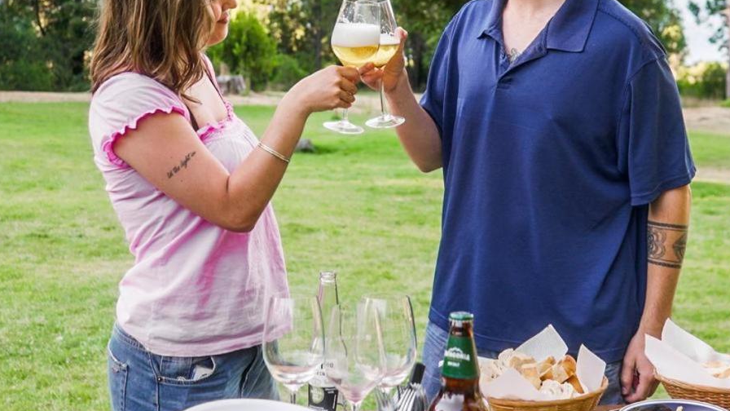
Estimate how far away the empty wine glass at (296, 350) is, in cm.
185.3
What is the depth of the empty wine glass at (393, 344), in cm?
182.3
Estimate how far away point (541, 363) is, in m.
2.11
